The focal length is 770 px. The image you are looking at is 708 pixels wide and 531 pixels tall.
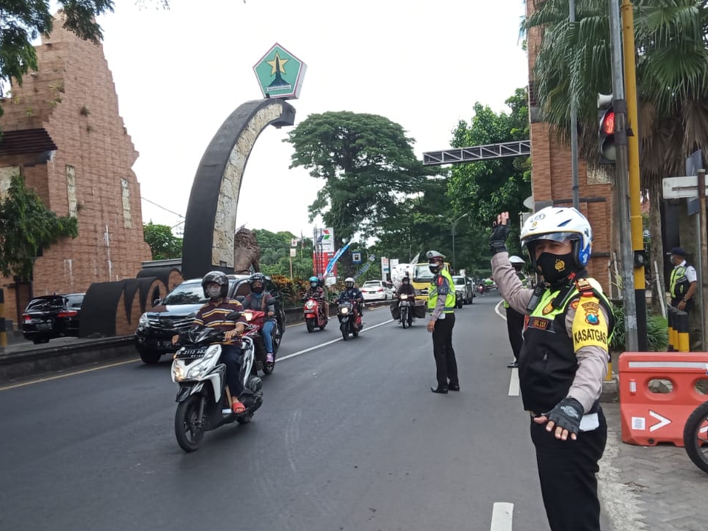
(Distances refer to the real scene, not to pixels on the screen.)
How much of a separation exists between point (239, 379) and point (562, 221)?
5.21 meters

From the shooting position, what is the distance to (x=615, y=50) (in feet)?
33.1

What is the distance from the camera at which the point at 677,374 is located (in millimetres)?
7125

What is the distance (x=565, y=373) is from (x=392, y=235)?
49.8 metres

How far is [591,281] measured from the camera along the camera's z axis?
325 cm

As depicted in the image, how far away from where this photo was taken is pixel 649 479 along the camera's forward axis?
5836 mm

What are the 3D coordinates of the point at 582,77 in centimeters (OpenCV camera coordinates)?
(441, -362, 1493)

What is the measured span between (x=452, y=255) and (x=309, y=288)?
4211cm

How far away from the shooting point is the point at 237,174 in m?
24.8

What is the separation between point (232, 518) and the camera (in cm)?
506

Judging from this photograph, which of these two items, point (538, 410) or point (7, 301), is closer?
point (538, 410)

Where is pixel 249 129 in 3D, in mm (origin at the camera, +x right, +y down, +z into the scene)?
(-3359, -4390, 25063)

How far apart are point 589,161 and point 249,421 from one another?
12975mm

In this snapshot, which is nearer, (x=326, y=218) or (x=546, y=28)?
(x=546, y=28)

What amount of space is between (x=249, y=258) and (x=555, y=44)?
63.2ft

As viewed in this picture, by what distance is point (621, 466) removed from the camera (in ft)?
20.7

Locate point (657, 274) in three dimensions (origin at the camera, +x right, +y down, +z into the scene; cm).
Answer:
(727, 22, 1832)

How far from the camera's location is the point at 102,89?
34722mm

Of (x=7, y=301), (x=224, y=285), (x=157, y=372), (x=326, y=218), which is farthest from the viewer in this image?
(x=326, y=218)

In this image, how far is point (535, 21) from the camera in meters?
20.6

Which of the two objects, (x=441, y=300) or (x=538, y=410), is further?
(x=441, y=300)

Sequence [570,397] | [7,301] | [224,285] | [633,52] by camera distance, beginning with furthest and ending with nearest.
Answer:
[7,301] > [633,52] > [224,285] > [570,397]

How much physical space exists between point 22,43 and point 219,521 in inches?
426
